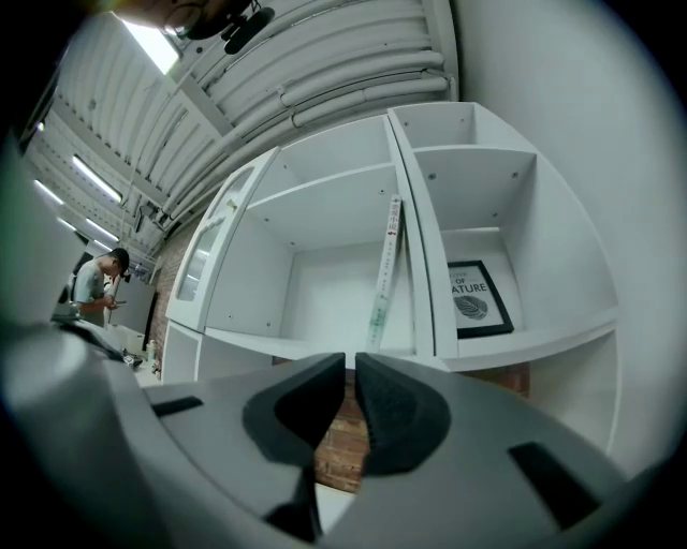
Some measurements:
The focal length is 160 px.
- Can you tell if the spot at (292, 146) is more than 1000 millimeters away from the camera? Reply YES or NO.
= NO.
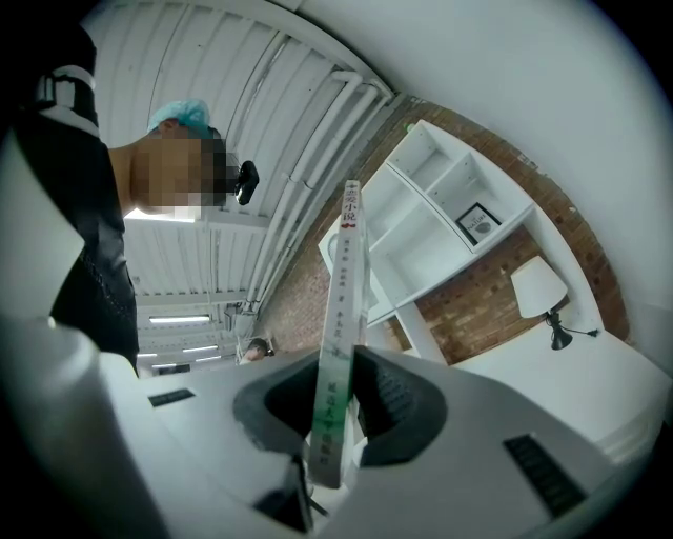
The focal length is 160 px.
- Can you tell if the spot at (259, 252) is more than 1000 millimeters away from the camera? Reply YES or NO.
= YES.
